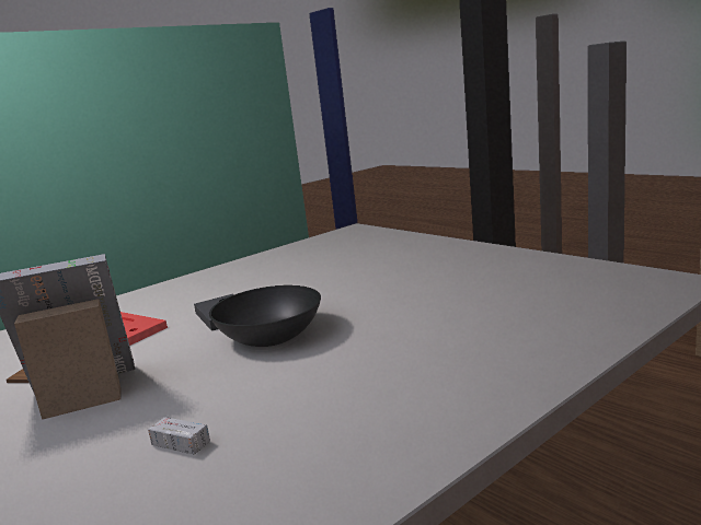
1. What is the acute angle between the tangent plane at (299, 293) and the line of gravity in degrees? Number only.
24
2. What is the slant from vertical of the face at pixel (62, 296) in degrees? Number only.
22
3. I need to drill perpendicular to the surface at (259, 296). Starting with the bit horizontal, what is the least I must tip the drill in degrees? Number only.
25
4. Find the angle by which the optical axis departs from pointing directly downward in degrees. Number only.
74
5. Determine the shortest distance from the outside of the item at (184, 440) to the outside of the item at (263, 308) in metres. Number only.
0.171
